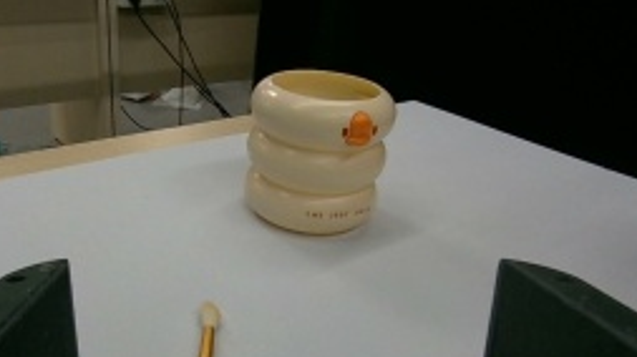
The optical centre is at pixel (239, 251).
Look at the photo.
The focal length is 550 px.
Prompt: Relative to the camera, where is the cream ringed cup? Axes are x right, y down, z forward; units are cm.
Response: (5.7, -6.1, 37.3)

